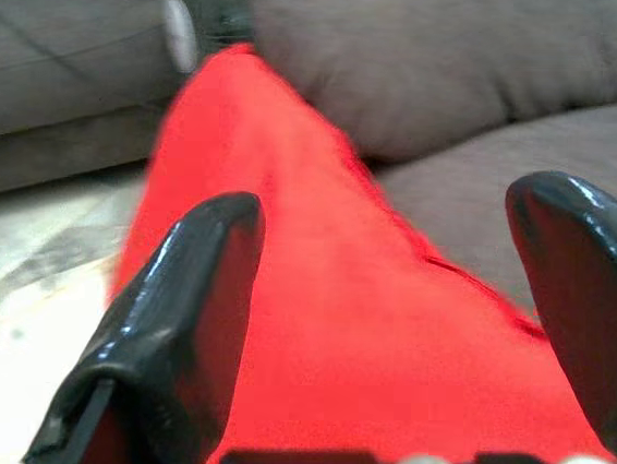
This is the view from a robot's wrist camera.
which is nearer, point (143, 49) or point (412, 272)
Should be point (412, 272).
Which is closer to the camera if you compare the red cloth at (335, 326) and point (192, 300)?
The nearer one is point (192, 300).
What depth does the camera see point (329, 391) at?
About 18.2 centimeters from the camera.
